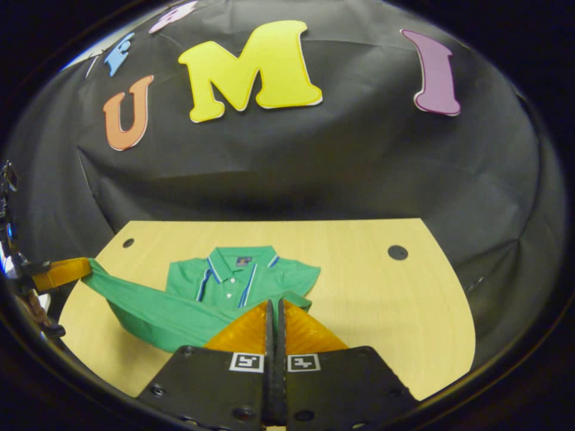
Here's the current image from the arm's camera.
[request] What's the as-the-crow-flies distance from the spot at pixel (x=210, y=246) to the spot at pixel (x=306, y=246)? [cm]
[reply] 25.6 cm.
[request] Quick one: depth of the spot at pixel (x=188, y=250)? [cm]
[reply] 47.2 cm.
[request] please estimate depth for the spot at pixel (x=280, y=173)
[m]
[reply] 0.487 m.
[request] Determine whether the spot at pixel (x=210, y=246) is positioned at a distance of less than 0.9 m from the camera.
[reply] Yep.
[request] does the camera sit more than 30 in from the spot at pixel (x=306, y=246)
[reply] Nope.
